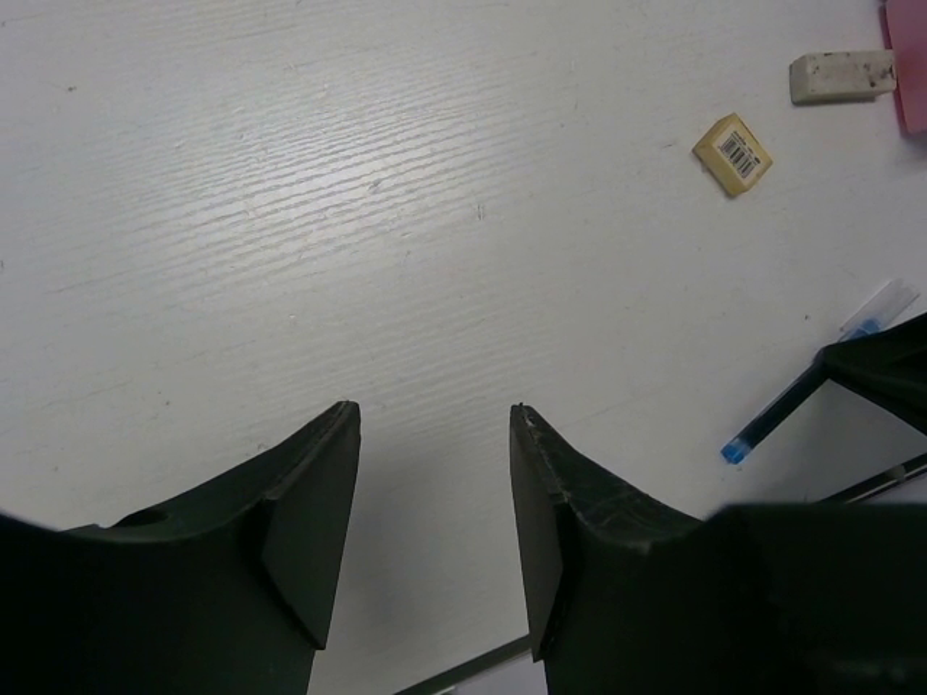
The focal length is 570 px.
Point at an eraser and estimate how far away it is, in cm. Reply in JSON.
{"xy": [848, 76], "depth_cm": 28.6}
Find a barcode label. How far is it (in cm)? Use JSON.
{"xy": [735, 148], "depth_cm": 27.3}
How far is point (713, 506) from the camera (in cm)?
29.8
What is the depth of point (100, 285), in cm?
22.9
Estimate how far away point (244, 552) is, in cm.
7.1
